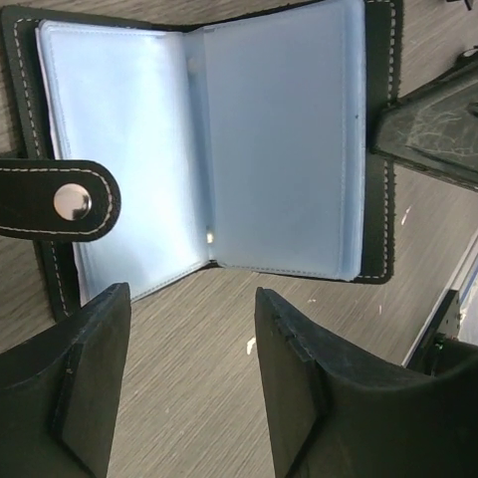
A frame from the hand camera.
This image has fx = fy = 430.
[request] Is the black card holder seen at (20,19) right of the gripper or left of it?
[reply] Left
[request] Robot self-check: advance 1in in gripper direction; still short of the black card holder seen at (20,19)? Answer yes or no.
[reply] Yes
